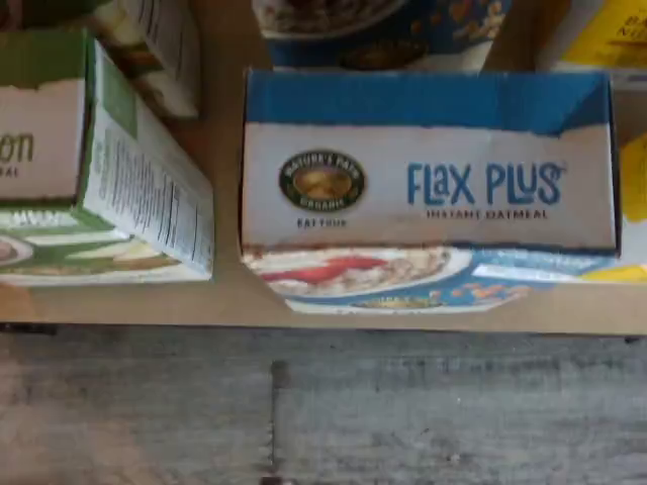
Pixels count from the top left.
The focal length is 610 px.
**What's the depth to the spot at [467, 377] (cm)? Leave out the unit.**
46.4

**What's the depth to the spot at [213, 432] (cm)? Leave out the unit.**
46.7

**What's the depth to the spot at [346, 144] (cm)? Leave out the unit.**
20.7

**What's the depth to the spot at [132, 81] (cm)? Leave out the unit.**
35.2

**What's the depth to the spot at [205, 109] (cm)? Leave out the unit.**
41.8

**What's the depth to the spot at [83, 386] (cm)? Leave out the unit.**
47.6

